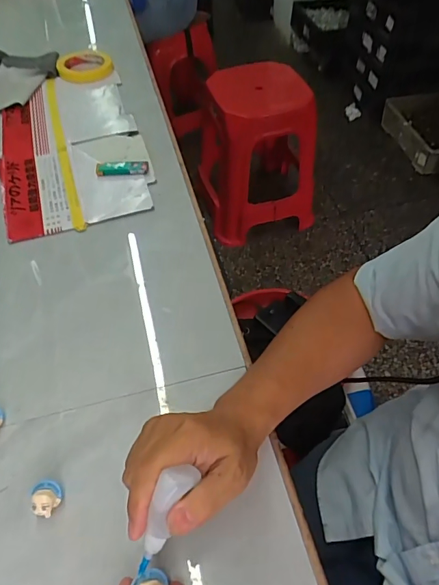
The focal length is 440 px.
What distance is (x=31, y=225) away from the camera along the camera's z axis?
614 millimetres

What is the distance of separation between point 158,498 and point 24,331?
0.300 meters

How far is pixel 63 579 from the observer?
14.48 inches

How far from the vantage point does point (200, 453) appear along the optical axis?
1.104 feet

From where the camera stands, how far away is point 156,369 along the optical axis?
486mm

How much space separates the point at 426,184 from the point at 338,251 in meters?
0.517

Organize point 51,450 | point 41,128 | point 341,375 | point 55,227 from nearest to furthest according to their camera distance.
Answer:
point 51,450 → point 341,375 → point 55,227 → point 41,128

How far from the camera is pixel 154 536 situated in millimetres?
321

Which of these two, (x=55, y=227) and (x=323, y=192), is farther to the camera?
(x=323, y=192)

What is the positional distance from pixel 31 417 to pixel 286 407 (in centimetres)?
26.3

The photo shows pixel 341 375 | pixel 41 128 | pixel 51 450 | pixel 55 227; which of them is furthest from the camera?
pixel 41 128

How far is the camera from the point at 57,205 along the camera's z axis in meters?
0.640

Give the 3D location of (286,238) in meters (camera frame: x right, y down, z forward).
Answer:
(0.233, -0.190, 1.549)

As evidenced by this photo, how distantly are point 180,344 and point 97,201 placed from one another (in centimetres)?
26.5

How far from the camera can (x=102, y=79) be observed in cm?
85.7

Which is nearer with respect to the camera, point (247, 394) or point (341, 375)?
point (247, 394)

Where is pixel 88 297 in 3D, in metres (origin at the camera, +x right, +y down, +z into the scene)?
(-0.164, 0.006, 0.555)

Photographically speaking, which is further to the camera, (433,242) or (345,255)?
(345,255)

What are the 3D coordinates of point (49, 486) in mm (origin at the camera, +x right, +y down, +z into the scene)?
(-154, 175, 400)

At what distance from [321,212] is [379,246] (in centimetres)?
23.3

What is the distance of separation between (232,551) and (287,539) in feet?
0.162

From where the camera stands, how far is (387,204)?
163.1cm

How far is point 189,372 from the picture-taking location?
48.4 cm
